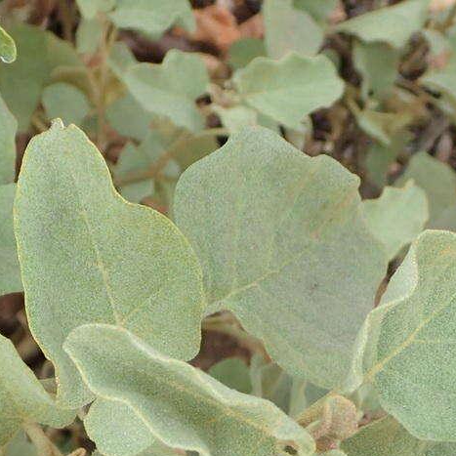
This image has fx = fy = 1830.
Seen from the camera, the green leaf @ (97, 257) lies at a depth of 33.5 cm.
